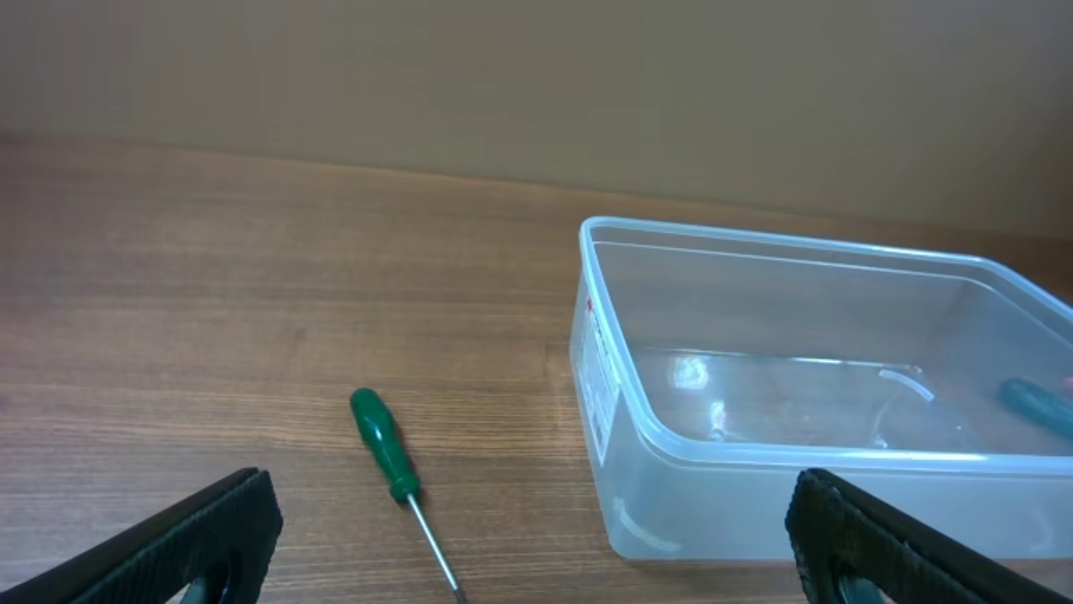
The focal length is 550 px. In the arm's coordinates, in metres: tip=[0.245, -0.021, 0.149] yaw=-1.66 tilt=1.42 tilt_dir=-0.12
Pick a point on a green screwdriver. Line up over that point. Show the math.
Green screwdriver: pixel (378, 428)
Spot straight below the gripper: below the picture
Gap right in the picture ≈ -0.062 m
Gap up in the picture ≈ 0.138 m
Picture right, in the arm's axes = (cos(yaw), sin(yaw)) = (cos(-1.66), sin(-1.66)) = (-0.089, -0.996)
Picture up, in the arm's axes = (-sin(yaw), cos(yaw)) = (0.996, -0.089)
Move = gap right * picture right + gap up * picture up = -0.062 * (-0.089, -0.996) + 0.138 * (0.996, -0.089) = (0.143, 0.049) m
Target = tip + move = (0.245, -0.021) + (0.143, 0.049) = (0.388, 0.028) m
Length of the move = sqrt(0.143^2 + 0.049^2) = 0.151 m
Already lined up (within 0.02 m)? 0.151 >= 0.02, so no
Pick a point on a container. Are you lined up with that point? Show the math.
Container: pixel (780, 354)
Spot straight below the gripper: below the picture
Gap right in the picture ≈ 0.206 m
Gap up in the picture ≈ 0.249 m
Picture right, in the arm's axes = (cos(yaw), sin(yaw)) = (cos(-1.66), sin(-1.66)) = (-0.089, -0.996)
Picture up, in the arm's axes = (-sin(yaw), cos(yaw)) = (0.996, -0.089)
Move = gap right * picture right + gap up * picture up = 0.206 * (-0.089, -0.996) + 0.249 * (0.996, -0.089) = (0.230, -0.227) m
Target = tip + move = (0.245, -0.021) + (0.230, -0.227) = (0.475, -0.248) m
Length of the move = sqrt(0.230^2 + (-0.227)^2) = 0.323 m
Lined up (within 0.02 m)? 0.323 >= 0.02, so no
